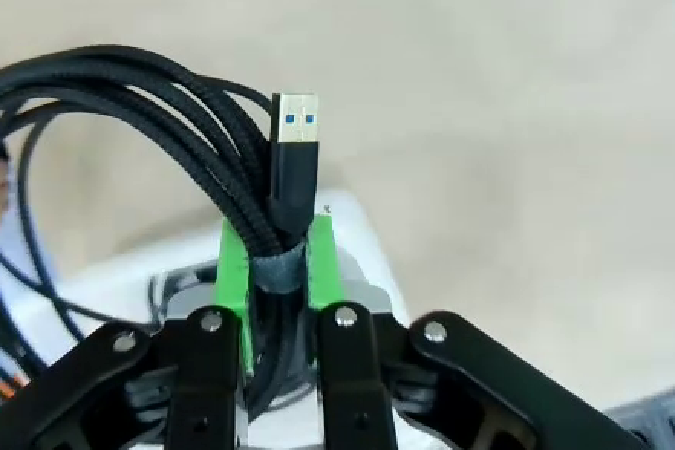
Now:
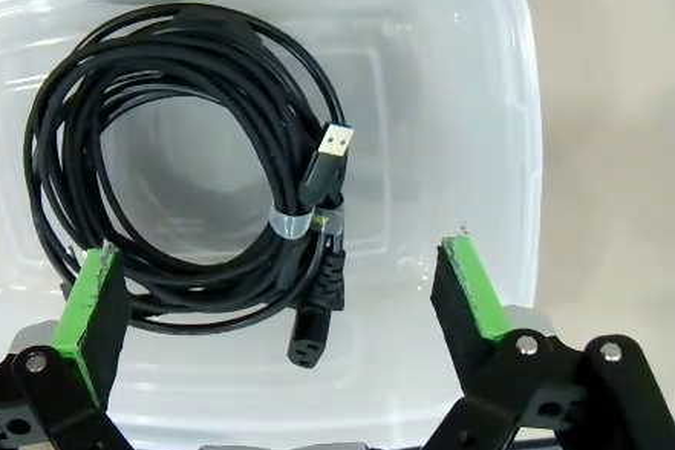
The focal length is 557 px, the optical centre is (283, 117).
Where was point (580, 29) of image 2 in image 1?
[474, 173]
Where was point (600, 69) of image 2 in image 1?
[498, 194]
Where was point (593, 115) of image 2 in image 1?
[501, 224]
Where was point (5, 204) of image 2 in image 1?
hidden
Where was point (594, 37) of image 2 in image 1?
[487, 175]
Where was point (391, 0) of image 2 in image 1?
[335, 196]
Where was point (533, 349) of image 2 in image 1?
on the gripper
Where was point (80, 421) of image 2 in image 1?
on the gripper
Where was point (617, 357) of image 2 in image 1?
on the gripper
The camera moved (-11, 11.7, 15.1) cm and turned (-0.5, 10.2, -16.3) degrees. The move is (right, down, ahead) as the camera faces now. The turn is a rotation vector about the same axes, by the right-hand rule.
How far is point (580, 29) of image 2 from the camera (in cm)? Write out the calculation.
Match in image 1: (474, 173)
Lens distortion: too large to triangulate
Depth by eye ≈ 27.7 cm
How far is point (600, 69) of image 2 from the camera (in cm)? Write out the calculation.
Match in image 1: (498, 194)
Lens distortion: too large to triangulate
Depth by eye ≈ 28.0 cm
